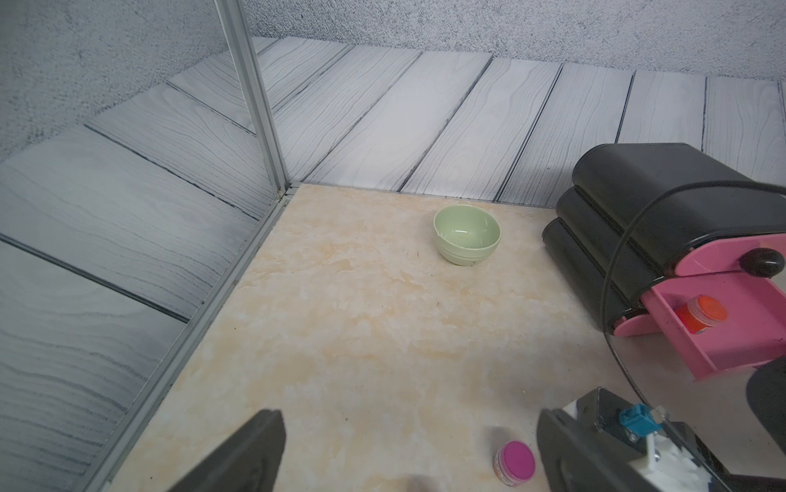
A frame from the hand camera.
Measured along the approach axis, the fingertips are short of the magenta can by 9.1 centimeters.
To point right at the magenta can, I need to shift 10.9 centimeters to the right and 19.2 centimeters down.
